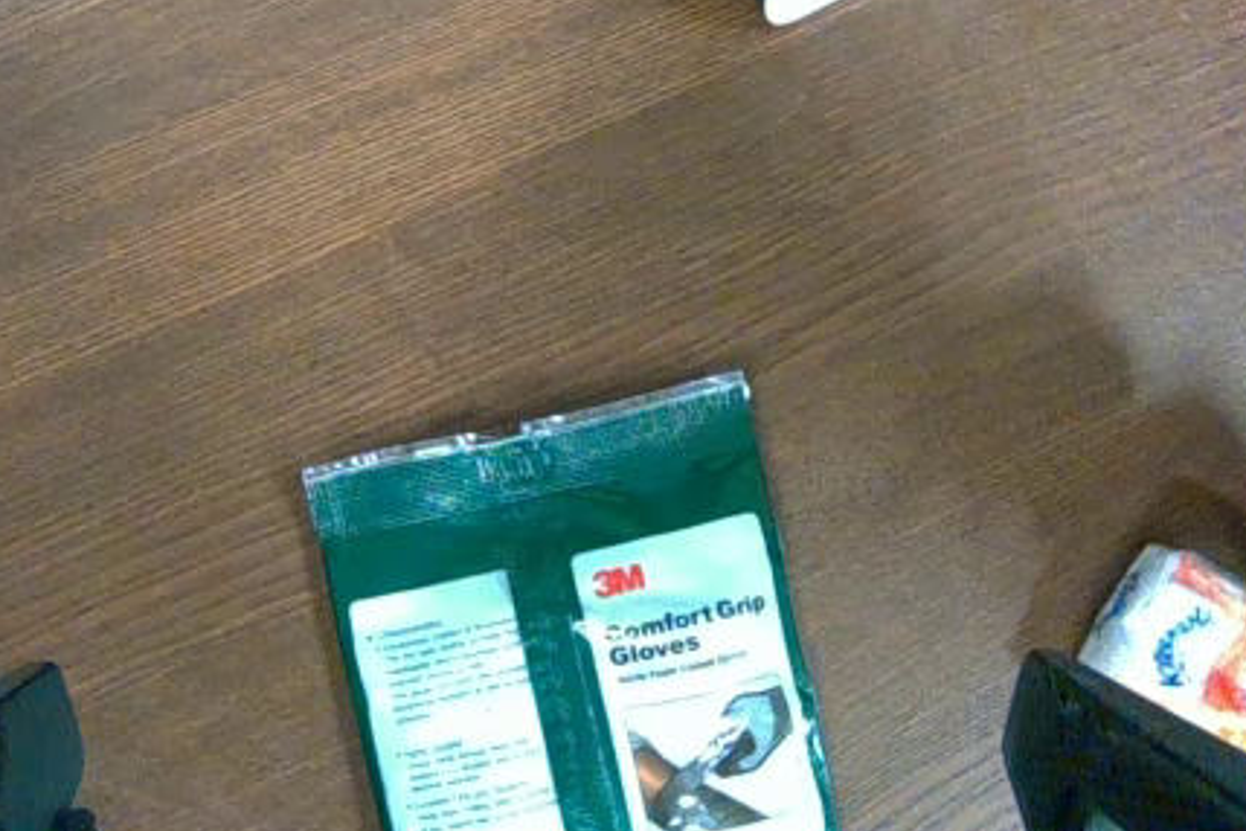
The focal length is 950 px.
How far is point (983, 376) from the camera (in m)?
0.314
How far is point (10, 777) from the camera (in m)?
0.083
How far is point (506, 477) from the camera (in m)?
0.299
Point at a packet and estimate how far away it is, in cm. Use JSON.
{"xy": [582, 684], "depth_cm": 28.4}
